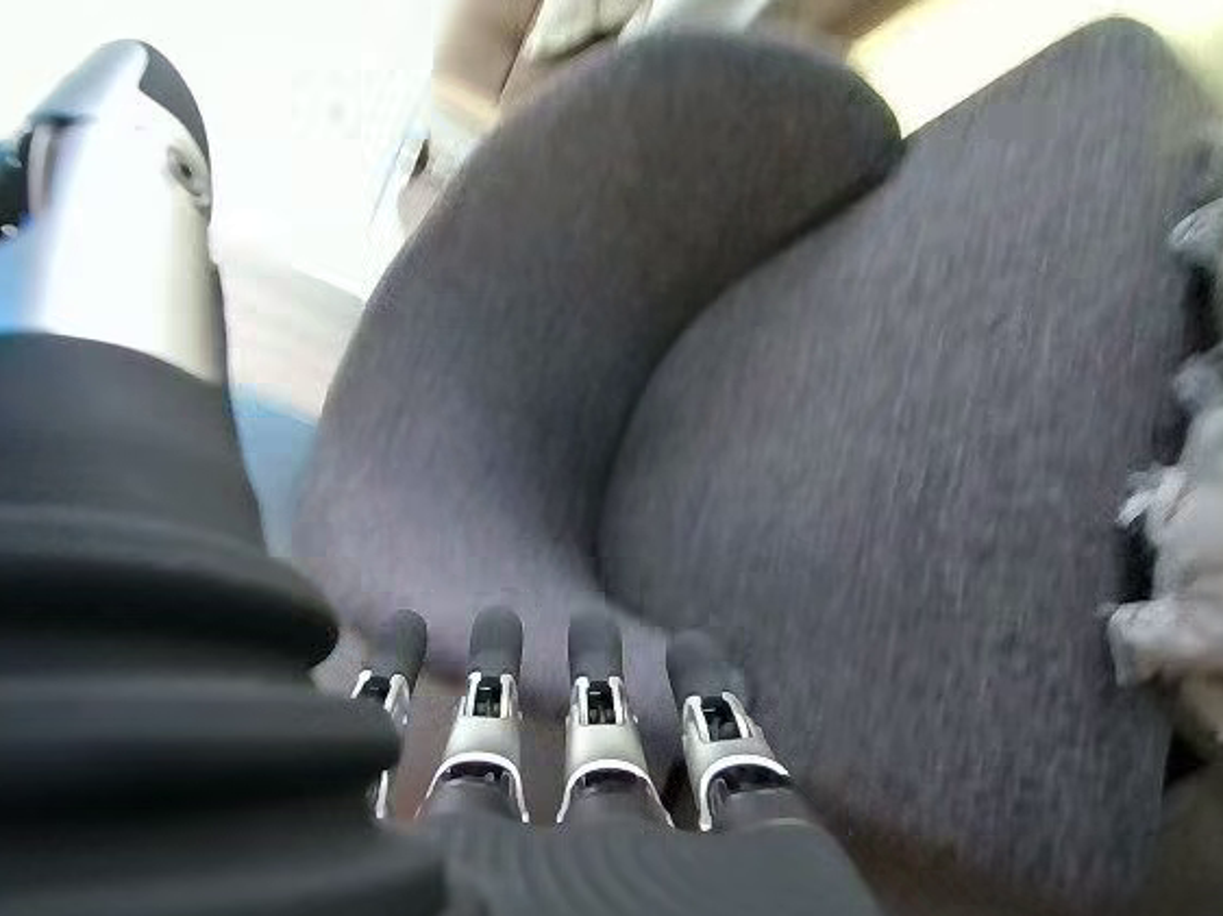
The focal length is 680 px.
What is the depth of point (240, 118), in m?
1.75
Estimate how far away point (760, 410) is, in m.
0.64
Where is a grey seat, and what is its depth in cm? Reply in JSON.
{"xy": [732, 360], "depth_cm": 72.3}
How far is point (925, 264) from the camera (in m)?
0.52
